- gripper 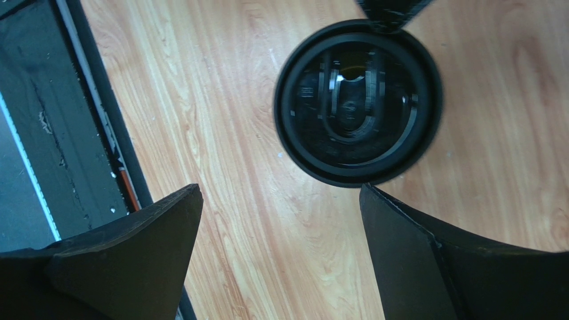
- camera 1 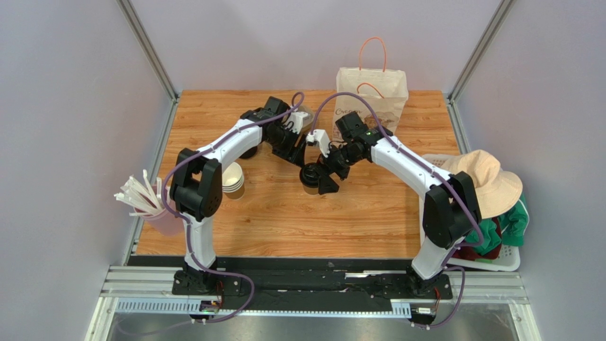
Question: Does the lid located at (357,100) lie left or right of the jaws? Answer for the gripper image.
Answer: right

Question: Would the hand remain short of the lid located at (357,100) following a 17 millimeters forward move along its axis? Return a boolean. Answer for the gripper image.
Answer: true

